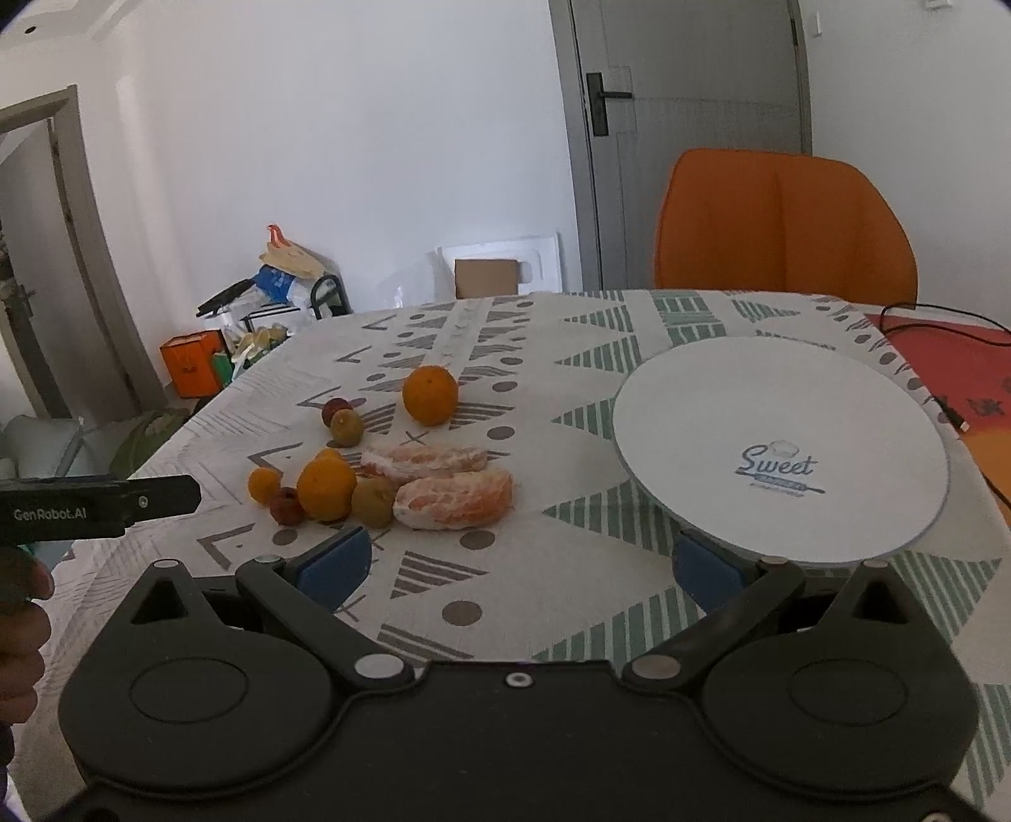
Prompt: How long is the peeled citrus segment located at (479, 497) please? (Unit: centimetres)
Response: roughly 6.7 cm

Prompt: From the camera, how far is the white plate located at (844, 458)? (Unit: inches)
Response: roughly 9.5 in

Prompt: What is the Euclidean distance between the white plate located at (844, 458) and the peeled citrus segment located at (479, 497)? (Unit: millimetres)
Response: roughly 224 mm

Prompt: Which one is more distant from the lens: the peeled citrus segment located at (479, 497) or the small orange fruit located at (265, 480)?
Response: the small orange fruit

